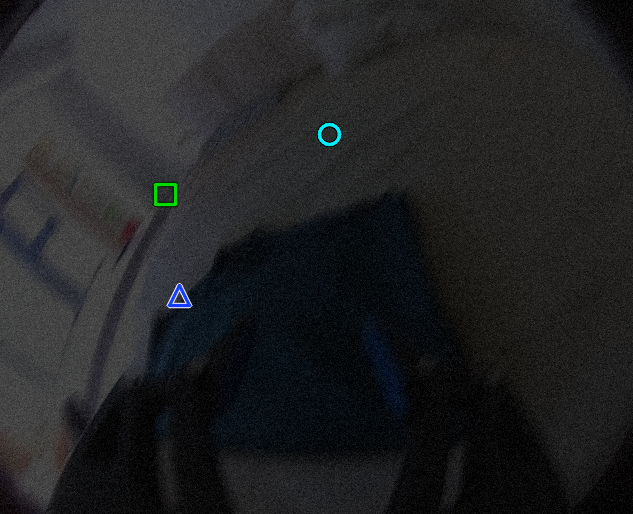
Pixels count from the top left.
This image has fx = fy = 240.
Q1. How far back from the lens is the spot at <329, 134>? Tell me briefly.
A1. Maybe 0.512 m.

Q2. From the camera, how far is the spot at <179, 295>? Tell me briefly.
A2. 0.466 m or so.

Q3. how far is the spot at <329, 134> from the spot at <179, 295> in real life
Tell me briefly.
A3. It's about 0.489 m.

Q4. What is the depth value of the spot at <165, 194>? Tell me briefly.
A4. Approximately 2.200 m.

